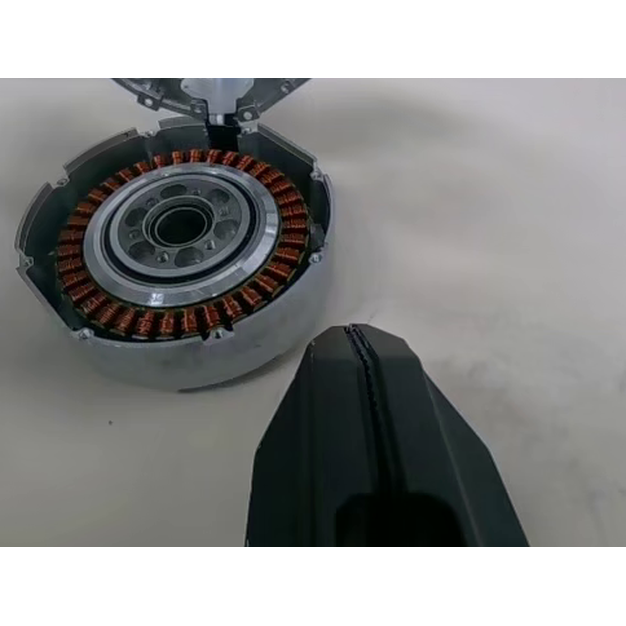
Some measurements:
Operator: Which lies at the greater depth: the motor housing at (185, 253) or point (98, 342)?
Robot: the motor housing at (185, 253)
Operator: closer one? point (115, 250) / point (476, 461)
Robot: point (476, 461)
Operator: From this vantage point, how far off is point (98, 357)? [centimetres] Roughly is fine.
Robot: 14 centimeters
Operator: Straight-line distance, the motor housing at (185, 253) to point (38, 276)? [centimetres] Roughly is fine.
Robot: 4 centimeters
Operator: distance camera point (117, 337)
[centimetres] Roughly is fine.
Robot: 14 centimeters
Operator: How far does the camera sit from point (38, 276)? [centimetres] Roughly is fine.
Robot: 14 centimeters
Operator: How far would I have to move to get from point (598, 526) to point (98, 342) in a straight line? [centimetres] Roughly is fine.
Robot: 13 centimeters
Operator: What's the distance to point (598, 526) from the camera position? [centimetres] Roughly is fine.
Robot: 13 centimeters
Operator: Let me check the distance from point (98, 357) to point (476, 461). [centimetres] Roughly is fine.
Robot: 11 centimeters
